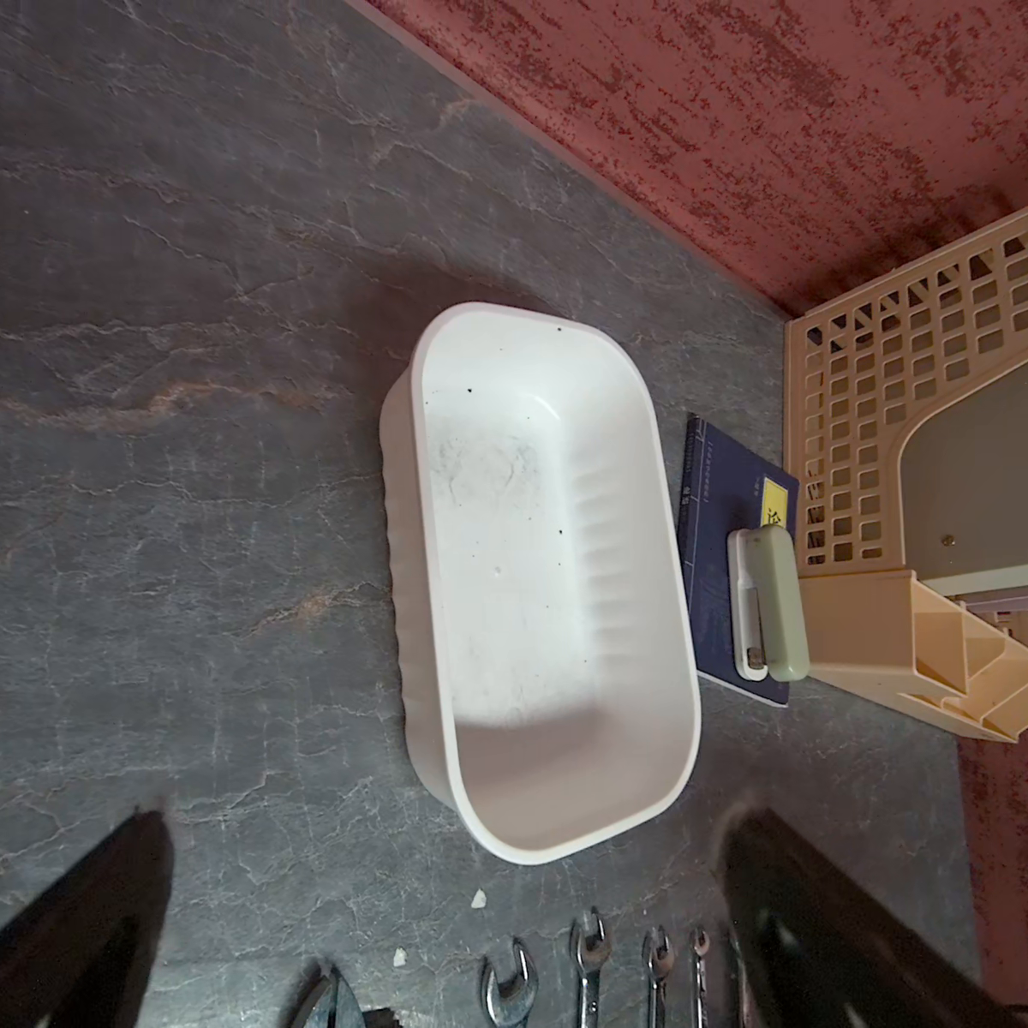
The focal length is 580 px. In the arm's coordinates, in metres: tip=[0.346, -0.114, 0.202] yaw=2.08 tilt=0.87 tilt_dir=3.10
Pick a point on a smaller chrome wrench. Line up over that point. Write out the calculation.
Smaller chrome wrench: pixel (656, 947)
Going straight down, the gripper lands at: (217, 728)
Error right in the picture ≈ 0.270 m
Error up in the picture ≈ -0.137 m
Picture right, in the arm's axes = (cos(yaw), sin(yaw)) = (cos(2.08), sin(2.08)) = (-0.487, 0.873)
Picture up, in the arm's axes = (-sin(yaw), cos(yaw)) = (-0.873, -0.487)
Move = error right × picture right + error up × picture up = 0.270 × (-0.487, 0.873) + (-0.137) × (-0.873, -0.487) = (-0.012, 0.302) m
New position = tip + move = (0.346, -0.114) + (-0.012, 0.302) = (0.334, 0.188) m
Distance to move = √((-0.012)² + 0.302²) = 0.302 m
Lined up before moving (within 0.02 m)? 0.302 ≥ 0.02, so no
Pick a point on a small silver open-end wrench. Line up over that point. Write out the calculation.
Small silver open-end wrench: pixel (588, 936)
Going straight down, the gripper lands at: (217, 728)
Error right in the picture ≈ 0.215 m
Error up in the picture ≈ -0.120 m
Picture right, in the arm's axes = (cos(yaw), sin(yaw)) = (cos(2.08), sin(2.08)) = (-0.487, 0.873)
Picture up, in the arm's axes = (-sin(yaw), cos(yaw)) = (-0.873, -0.487)
Move = error right × picture right + error up × picture up = 0.215 × (-0.487, 0.873) + (-0.120) × (-0.873, -0.487) = (0.000, 0.246) m
New position = tip + move = (0.346, -0.114) + (0.000, 0.246) = (0.346, 0.132) m
Distance to move = √(0.000² + 0.246²) = 0.246 m
Lined up before moving (within 0.02 m)? 0.246 ≥ 0.02, so no
